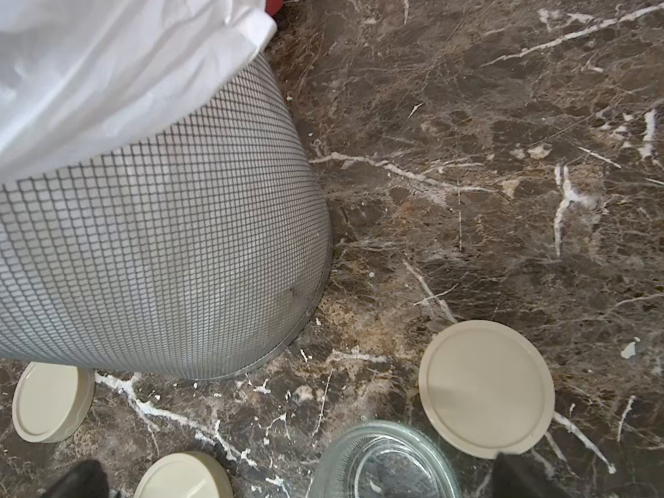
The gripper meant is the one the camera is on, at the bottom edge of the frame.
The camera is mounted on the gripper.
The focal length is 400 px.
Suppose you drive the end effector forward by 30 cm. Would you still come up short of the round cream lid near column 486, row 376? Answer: no
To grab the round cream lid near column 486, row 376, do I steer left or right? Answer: right
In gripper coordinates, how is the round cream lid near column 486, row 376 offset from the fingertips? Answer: 11.8 cm to the right / 9.3 cm down / 13.4 cm forward
